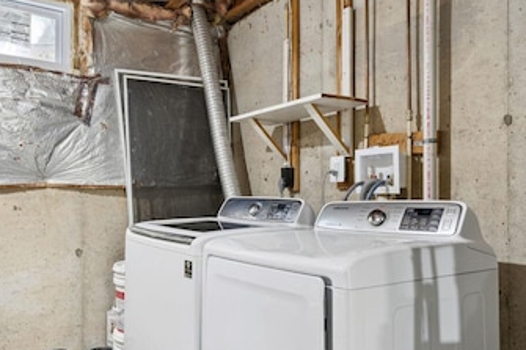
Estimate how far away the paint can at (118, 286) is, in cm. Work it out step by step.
Endpoints: (118, 260), (118, 312)
Physical size ≈ 28.8 cm
Size in the image = 312 - 260 = 52 px
Focal length ≈ 440 px
Depth = focal length * physical size / size in the image = 440 * 28.8 / 52 = 243.7 cm
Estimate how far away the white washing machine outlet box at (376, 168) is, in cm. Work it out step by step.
Endpoints: (353, 172), (403, 172)
Physical size ≈ 21.0 cm
Size in the image = 403 - 353 = 50 px
Depth = focal length * physical size / size in the image = 440 * 21.0 / 50 = 184.8 cm
